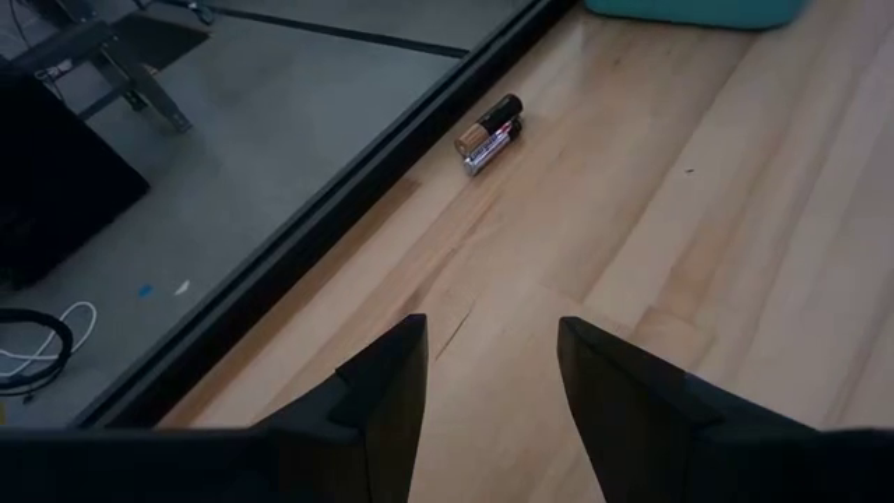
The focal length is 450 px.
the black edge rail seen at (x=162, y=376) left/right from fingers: left 14.1 centimetres
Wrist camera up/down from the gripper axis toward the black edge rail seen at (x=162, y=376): down
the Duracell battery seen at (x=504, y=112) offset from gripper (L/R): right 2.1 centimetres
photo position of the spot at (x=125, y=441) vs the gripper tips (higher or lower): lower
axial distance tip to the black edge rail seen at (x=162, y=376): 7.6 centimetres
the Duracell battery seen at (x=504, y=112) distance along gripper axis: 17.7 centimetres
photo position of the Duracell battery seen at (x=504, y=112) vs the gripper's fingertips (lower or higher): higher
